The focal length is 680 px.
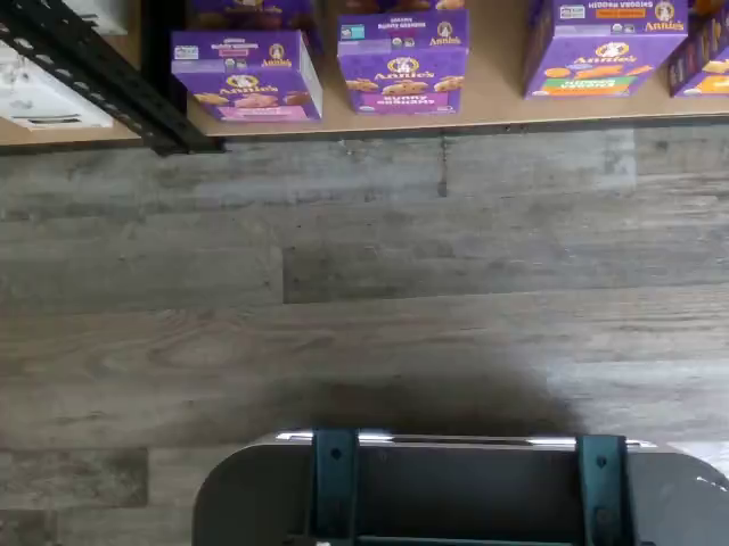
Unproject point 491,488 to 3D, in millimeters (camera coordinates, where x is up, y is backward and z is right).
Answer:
(-183, -621, 106)

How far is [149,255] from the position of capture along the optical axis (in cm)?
100.6

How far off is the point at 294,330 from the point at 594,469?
49.9 cm

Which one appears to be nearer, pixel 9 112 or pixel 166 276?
pixel 9 112

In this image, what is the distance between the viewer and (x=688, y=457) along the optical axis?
62.1 centimetres

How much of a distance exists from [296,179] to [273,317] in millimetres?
205

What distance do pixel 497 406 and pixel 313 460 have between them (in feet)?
1.317

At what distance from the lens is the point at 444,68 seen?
0.767m

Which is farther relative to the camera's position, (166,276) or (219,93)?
(166,276)

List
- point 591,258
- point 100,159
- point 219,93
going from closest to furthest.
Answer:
point 219,93
point 591,258
point 100,159

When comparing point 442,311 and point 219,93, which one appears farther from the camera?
point 442,311

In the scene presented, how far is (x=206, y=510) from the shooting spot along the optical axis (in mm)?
639

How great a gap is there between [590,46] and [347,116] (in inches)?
12.90

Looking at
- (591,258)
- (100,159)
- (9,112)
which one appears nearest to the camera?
(9,112)

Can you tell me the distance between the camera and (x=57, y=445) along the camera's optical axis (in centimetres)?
99.2

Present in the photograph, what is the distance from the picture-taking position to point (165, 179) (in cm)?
101.5

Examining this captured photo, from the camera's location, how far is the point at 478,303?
96.3cm

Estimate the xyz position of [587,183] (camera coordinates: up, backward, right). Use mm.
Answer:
(143, -969, 299)

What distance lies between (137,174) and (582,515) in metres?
0.770

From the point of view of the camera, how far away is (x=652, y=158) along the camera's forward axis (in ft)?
3.175

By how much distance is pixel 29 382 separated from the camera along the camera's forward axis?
1.003 meters

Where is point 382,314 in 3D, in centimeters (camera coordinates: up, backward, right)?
(-4.1, -97.2, 1.1)

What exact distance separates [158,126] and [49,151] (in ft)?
0.797
